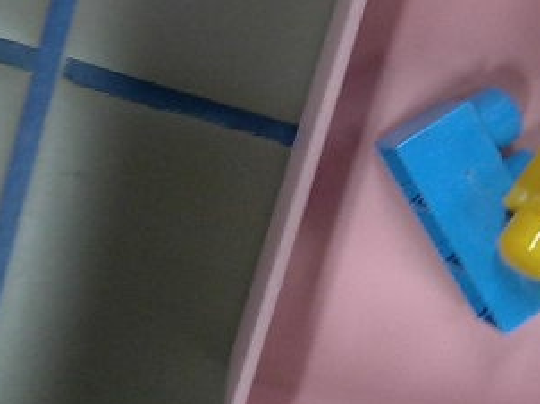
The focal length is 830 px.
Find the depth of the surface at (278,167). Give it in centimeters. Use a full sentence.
In this image, the depth of the surface at (278,167) is roughly 36.6 cm.
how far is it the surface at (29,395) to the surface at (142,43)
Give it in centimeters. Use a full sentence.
The straight-line distance between the surface at (29,395) and the surface at (142,43) is 16.2 cm.
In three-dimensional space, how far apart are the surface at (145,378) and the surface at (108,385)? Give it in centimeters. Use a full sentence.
Going straight from the surface at (145,378) to the surface at (108,385) covers 1.6 cm.
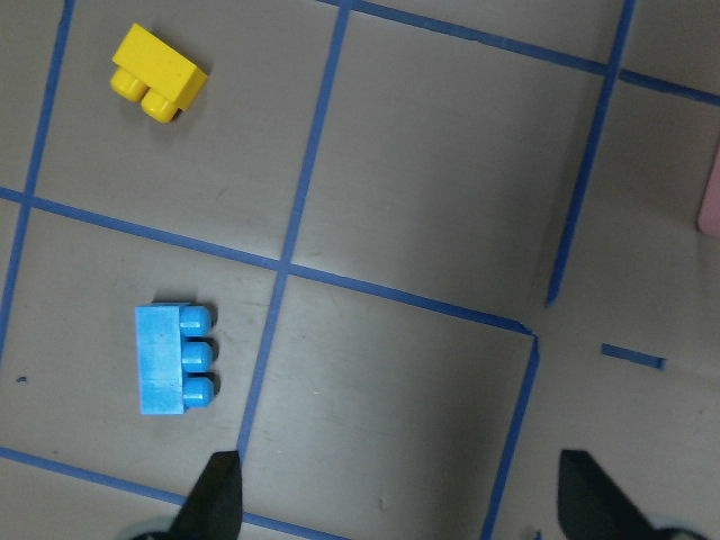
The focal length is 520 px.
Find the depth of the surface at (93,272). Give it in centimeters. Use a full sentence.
In this image, the depth of the surface at (93,272) is roughly 47.6 cm.
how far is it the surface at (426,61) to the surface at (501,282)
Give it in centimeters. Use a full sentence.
The straight-line distance between the surface at (426,61) and the surface at (501,282) is 20.8 cm.
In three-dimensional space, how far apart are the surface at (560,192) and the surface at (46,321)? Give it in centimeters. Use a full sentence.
Going straight from the surface at (560,192) to the surface at (46,321) covers 48.2 cm.
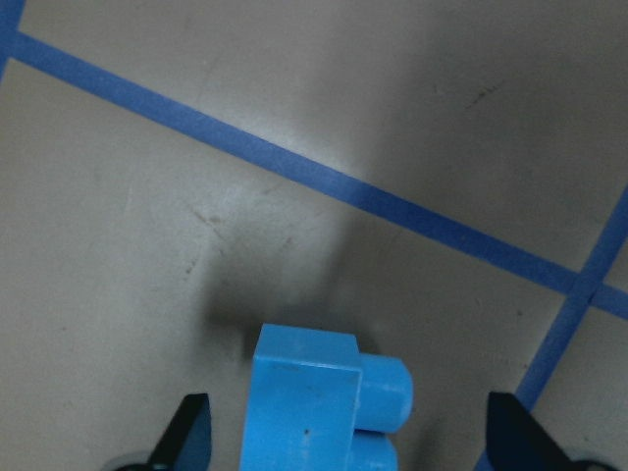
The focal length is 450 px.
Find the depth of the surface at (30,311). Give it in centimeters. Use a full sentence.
In this image, the depth of the surface at (30,311) is roughly 18.2 cm.
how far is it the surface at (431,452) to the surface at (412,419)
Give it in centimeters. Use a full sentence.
The straight-line distance between the surface at (431,452) and the surface at (412,419) is 1.8 cm.
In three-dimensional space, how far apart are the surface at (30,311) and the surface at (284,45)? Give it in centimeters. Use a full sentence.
Going straight from the surface at (30,311) to the surface at (284,45) covers 14.4 cm.
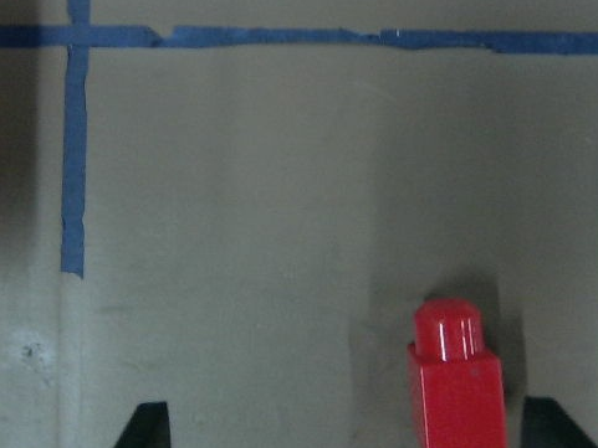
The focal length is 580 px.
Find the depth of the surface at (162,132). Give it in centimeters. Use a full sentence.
In this image, the depth of the surface at (162,132) is roughly 24.9 cm.
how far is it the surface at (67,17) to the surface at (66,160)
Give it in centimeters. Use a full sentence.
The straight-line distance between the surface at (67,17) and the surface at (66,160) is 6.2 cm.
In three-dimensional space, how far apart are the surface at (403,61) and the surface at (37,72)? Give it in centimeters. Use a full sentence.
Going straight from the surface at (403,61) to the surface at (37,72) covers 15.8 cm.
